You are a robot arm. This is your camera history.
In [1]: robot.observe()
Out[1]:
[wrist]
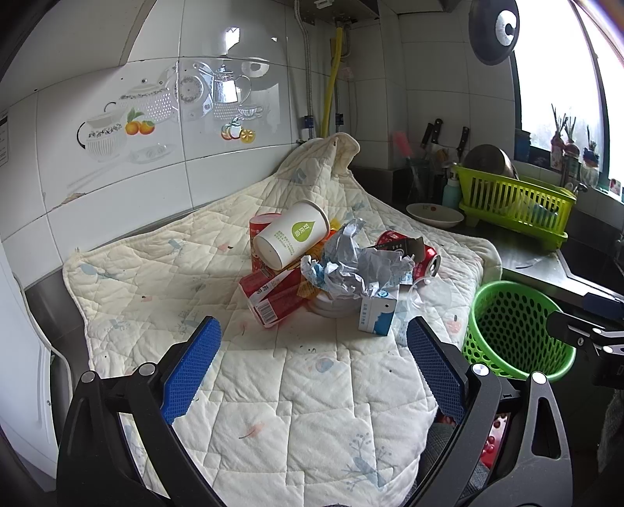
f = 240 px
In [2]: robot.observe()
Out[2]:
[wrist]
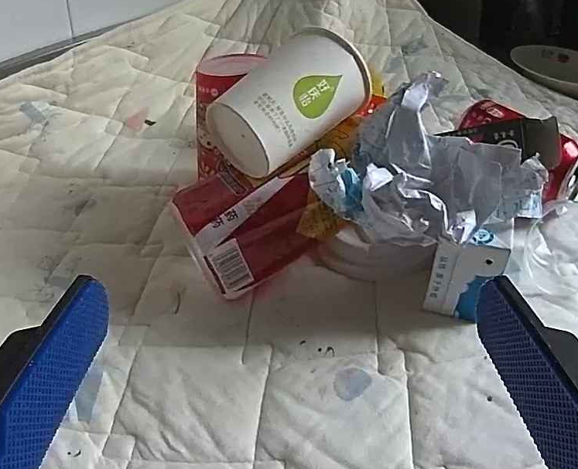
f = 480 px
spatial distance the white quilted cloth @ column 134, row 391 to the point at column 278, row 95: 19 cm
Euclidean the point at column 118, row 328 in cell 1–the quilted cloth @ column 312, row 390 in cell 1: 33 cm
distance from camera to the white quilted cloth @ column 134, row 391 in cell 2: 25 cm
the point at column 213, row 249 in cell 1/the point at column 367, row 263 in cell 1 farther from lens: The point at column 213, row 249 in cell 1
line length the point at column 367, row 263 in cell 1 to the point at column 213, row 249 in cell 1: 36 cm
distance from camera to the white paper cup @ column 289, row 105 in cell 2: 26 cm
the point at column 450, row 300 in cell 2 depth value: 28 cm
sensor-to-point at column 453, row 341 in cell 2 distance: 27 cm
